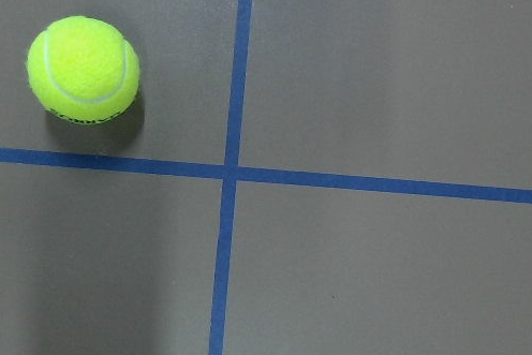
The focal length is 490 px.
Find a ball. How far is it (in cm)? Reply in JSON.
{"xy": [82, 67], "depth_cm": 29.5}
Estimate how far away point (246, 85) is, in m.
0.36
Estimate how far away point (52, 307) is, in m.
0.35
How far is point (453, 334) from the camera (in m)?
0.36
